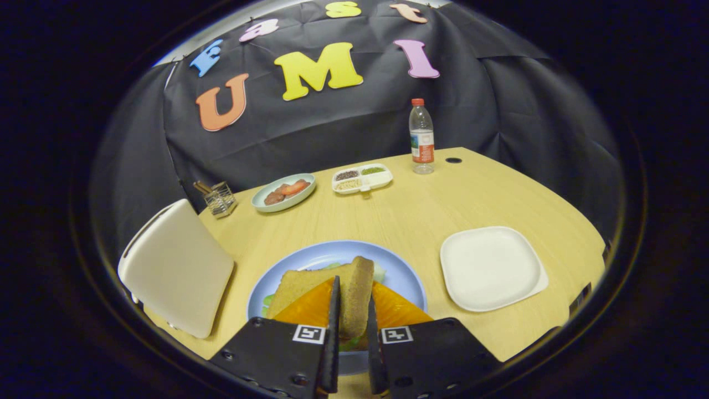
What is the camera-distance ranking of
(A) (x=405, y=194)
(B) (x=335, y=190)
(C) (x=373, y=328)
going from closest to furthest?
1. (C) (x=373, y=328)
2. (A) (x=405, y=194)
3. (B) (x=335, y=190)

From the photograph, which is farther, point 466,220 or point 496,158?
point 496,158

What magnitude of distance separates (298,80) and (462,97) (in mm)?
812

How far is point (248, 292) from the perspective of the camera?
0.200m

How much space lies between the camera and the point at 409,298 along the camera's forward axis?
6.23 inches

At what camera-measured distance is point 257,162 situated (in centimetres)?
71.5

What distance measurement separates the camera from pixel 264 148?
69.4 cm

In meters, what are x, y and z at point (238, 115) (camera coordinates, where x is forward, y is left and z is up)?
(0.587, 0.570, 0.477)

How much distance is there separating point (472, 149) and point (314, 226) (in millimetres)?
920

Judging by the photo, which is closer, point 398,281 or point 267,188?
point 398,281

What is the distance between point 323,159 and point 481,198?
648mm

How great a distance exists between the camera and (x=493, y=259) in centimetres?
18.0

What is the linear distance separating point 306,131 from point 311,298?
76.0 cm

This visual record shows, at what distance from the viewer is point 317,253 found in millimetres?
248

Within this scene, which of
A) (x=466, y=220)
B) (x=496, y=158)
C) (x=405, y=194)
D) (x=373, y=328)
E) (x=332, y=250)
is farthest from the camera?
(x=496, y=158)

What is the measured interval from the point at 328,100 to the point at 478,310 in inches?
34.20

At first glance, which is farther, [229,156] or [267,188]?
[229,156]

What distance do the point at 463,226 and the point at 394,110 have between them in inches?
26.57

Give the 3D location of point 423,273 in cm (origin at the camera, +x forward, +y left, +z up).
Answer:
(20.4, -8.2, -10.3)

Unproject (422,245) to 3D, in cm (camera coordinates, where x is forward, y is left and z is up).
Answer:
(25.7, -9.8, -7.3)

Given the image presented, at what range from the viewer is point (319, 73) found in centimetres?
56.7

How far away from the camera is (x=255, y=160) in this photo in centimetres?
70.9

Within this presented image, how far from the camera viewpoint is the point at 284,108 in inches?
24.73
